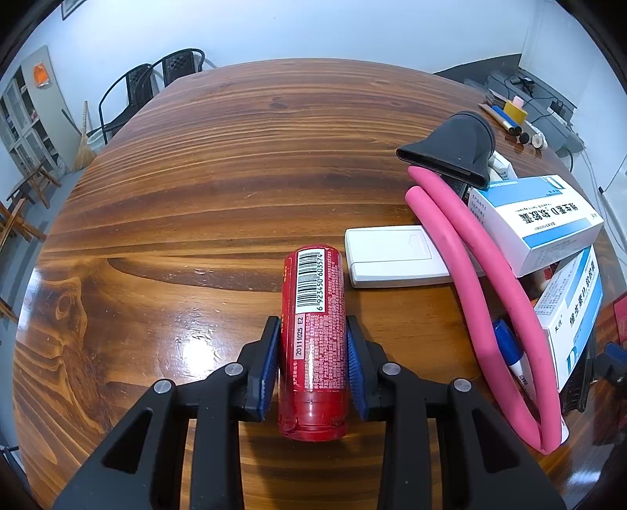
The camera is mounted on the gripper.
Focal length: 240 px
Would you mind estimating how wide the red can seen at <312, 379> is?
2.8 cm.
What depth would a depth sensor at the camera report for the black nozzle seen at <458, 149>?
12.9 cm.
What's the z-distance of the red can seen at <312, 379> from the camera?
8.8 cm.
